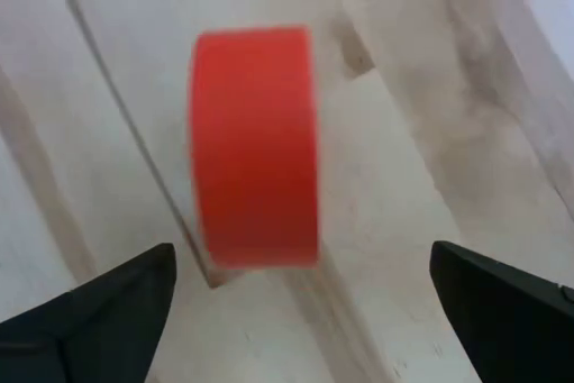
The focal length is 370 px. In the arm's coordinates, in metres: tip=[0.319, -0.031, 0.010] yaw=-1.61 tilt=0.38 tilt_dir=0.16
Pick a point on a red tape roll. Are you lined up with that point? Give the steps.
Red tape roll: at (256, 146)
Going straight down, the gripper lands at: (312, 253)
Offset right in the picture ≈ -0.014 m
Offset up in the picture ≈ 0.031 m
Picture right, in the arm's axes = (cos(yaw), sin(yaw)) = (cos(-1.61), sin(-1.61)) = (-0.039, -0.999)
Picture up, in the arm's axes = (-sin(yaw), cos(yaw)) = (0.999, -0.039)
Move = offset right × picture right + offset up × picture up = -0.014 × (-0.039, -0.999) + 0.031 × (0.999, -0.039) = (0.032, 0.013) m
Goal = tip + move = (0.319, -0.031) + (0.032, 0.013) = (0.351, -0.018) m
Distance to move = √(0.032² + 0.013²) = 0.035 m
Lined up (within 0.02 m)? 0.035 ≥ 0.02, so no
